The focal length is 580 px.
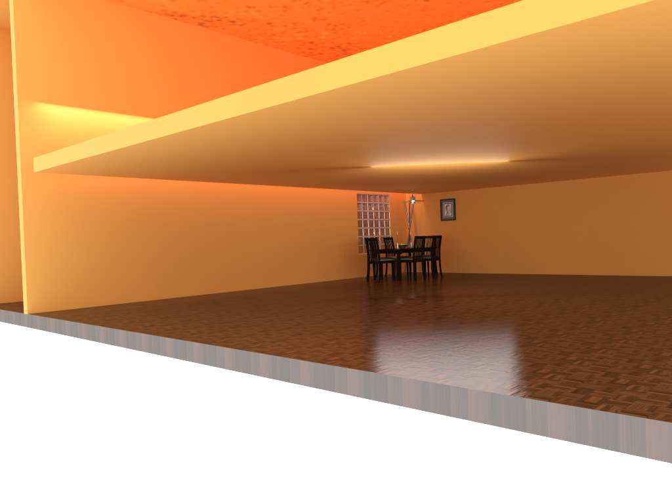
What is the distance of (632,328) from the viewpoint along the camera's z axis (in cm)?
465

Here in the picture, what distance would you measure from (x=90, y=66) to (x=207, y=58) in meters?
1.96

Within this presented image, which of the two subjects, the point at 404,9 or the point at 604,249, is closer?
the point at 404,9

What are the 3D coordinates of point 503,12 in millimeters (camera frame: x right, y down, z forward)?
(802, -1149, 2795)

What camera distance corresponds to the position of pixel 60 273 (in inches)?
296

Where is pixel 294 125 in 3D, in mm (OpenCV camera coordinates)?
(-333, -1011, 4657)

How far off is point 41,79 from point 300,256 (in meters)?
5.04

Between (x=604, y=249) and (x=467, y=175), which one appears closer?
(x=467, y=175)

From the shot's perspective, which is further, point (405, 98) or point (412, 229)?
point (412, 229)

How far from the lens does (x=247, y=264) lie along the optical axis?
31.9ft

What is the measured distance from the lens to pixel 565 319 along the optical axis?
5254 millimetres

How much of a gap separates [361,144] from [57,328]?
403 cm

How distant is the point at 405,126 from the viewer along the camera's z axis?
488 centimetres

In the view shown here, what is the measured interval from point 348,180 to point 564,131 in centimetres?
430

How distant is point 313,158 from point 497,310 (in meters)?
2.60

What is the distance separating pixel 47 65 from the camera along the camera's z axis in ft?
24.4

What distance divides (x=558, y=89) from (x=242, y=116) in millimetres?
2182

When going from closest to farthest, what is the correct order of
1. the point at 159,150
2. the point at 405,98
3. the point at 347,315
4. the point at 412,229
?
the point at 405,98
the point at 159,150
the point at 347,315
the point at 412,229

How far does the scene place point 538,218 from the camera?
10956 mm

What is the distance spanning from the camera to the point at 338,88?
355 centimetres

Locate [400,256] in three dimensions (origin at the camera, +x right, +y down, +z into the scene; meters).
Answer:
(1.17, 0.09, 10.51)

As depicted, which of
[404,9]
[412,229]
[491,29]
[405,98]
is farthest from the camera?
[412,229]

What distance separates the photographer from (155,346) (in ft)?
16.9
